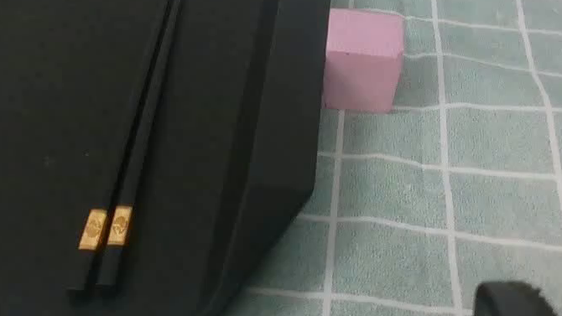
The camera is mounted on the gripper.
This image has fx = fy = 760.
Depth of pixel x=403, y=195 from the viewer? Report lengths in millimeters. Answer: Roughly 324 mm
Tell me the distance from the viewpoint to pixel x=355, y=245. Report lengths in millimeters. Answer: Roughly 303 mm
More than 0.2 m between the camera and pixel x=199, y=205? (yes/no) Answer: Yes
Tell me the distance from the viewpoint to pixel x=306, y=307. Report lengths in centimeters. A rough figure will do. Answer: Roughly 28 cm
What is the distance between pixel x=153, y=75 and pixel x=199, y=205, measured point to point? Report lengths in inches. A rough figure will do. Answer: Roughly 3 in
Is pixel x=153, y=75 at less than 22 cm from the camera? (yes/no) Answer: No
